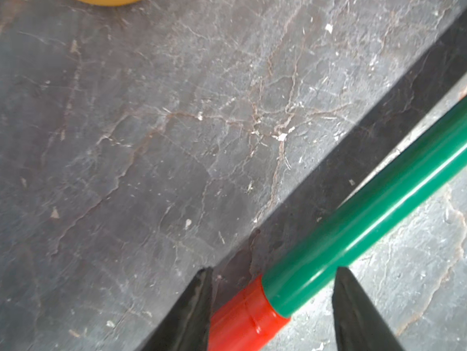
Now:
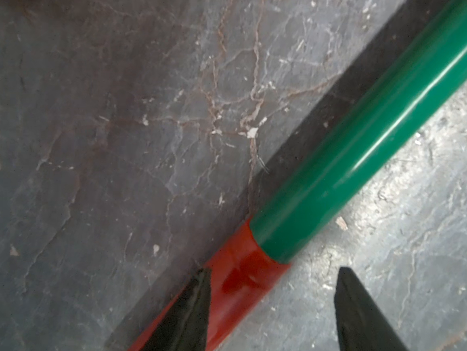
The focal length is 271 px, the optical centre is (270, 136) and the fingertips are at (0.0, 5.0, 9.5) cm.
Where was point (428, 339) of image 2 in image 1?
[396, 317]
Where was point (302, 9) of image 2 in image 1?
[329, 55]
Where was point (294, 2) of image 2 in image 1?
[324, 50]
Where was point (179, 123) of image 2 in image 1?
[227, 122]
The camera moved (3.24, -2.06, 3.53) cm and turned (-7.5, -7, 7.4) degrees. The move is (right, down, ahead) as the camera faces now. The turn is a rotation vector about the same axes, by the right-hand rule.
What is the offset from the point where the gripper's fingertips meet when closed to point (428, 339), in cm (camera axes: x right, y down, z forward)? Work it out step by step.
In image 1: (396, 317)
Lens distortion: small
Without the rotation = (396, 317) rotated by (7.5, 7, -7.4) degrees = (448, 261)
Disparity in y = 261 − 339 = -78 px
Pixels from centre = 261 − 136 = 125 px
Depth = (focal length × move down − pixels from centre × move ahead) ÷ disparity = (271 × (-2.06) − 125 × 3.53) ÷ (-78) = (-558.26 − 441.25) ÷ (-78) = -999.51 ÷ (-78) = 12.8 cm
Right of the camera ≈ 7.5 cm
Down from the camera ≈ 9.0 cm
From the fingertips = (right, down, depth) − fingertips = (7.5, 9.0, 12.8) − (0.0, 5.0, 9.5) = (7.5, 4.0, 3.3) cm
Between the fingers? no
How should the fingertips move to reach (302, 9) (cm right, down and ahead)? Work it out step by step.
In image 1: (329, 55)
Lens distortion: small
Without the rotation = (329, 55) rotated by (7.5, 7, -7.4) degrees = (354, 1)
Disparity in x = 354 − 302 = 52 px
Pixels from centre = 354 − 270 = 84 px
Depth = (focal length × move right − pixels from centre × move ahead) ÷ disparity = (271 × 3.24 − 84 × 3.53) ÷ 52 = (878.04 − 296.52) ÷ 52 = 581.52 ÷ 52 = 11.2 cm
Right of the camera ≈ 1.3 cm
Down from the camera ≈ -4.9 cm
From the fingertips = (right, down, depth) − fingertips = (1.3, -4.9, 11.2) − (0.0, 5.0, 9.5) = (1.3, -9.9, 1.7) cm
Between the fingers? no
